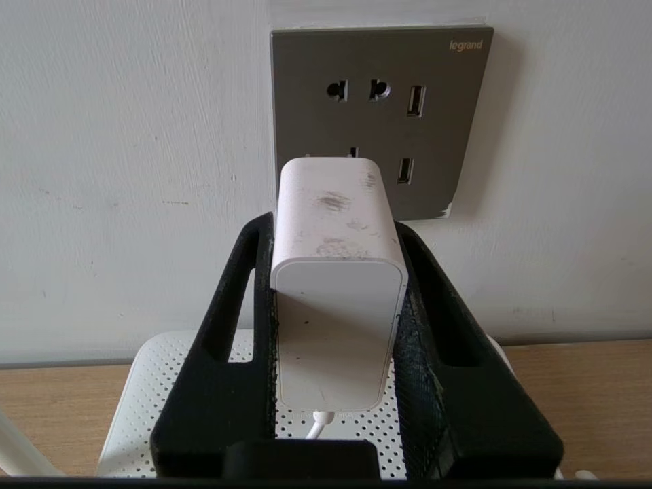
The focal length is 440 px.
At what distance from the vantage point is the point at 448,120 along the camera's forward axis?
19.2cm

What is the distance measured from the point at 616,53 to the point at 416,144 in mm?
88

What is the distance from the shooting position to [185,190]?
0.683ft

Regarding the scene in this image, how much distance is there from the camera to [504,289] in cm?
26.9

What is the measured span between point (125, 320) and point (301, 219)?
7.71 inches

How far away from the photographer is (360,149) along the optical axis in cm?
19.5

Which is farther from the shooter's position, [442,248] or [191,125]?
[442,248]

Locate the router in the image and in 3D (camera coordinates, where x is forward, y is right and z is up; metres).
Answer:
(147,386), at (0.216, -0.091, -0.072)

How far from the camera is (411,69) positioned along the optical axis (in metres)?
0.177

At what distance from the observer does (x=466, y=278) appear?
0.261 meters

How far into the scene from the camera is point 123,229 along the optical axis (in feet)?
0.712

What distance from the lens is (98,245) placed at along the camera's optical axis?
0.727ft

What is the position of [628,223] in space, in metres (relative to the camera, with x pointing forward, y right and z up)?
(0.249, 0.161, 0.011)

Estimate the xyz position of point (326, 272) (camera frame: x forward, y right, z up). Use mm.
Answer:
(96, 0, -6)

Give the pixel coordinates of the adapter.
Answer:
(337, 306)

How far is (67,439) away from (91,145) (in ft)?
0.520

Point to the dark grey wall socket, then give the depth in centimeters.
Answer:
(379, 115), 18.7 centimeters

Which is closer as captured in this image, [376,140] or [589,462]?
[376,140]

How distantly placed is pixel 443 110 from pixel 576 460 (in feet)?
0.655

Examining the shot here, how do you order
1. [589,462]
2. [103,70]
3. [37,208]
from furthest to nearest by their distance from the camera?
[589,462], [37,208], [103,70]
